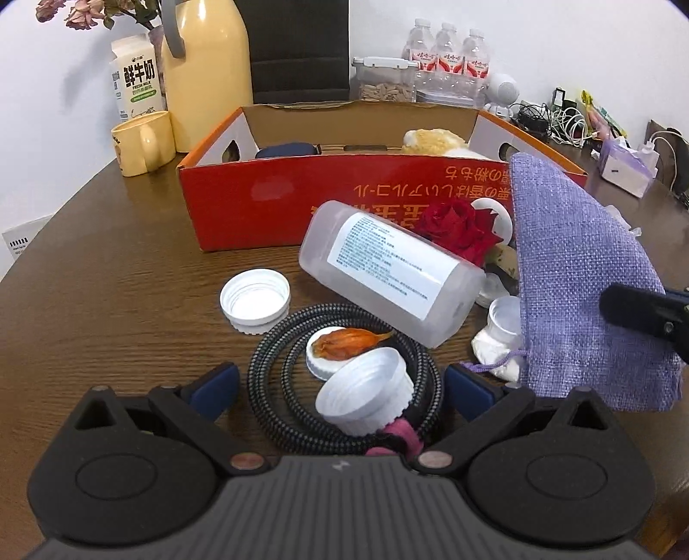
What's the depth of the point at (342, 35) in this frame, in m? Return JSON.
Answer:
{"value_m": 0.431}
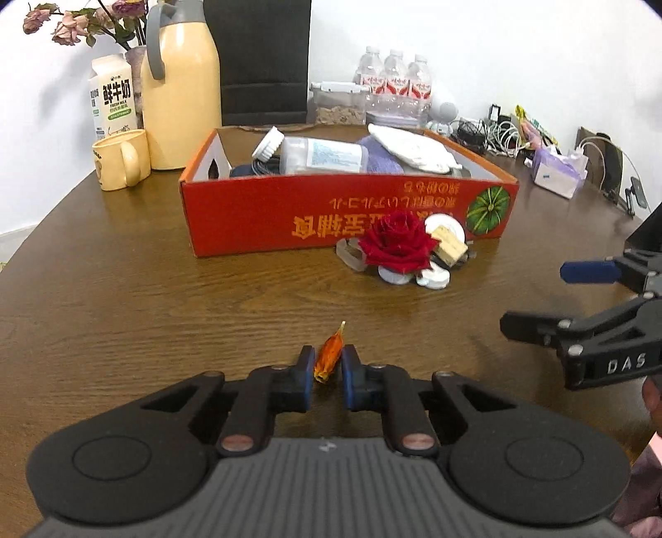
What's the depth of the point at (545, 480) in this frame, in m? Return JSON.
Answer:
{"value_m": 0.038}
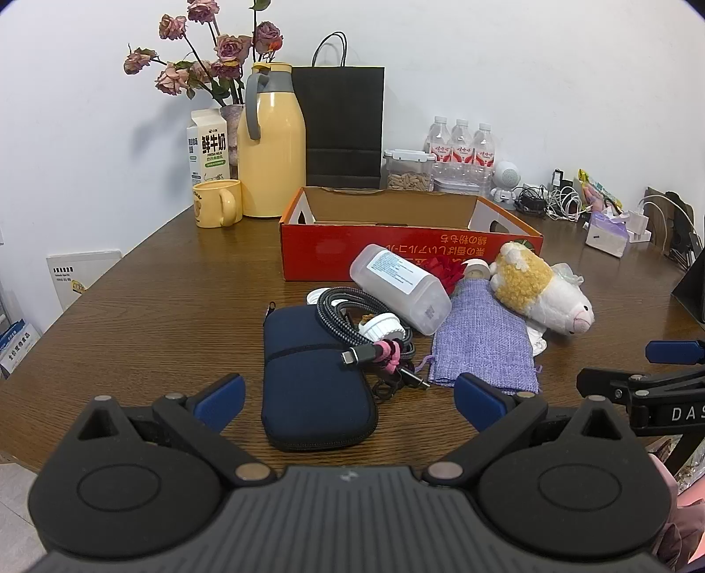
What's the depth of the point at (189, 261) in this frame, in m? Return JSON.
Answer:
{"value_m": 0.436}
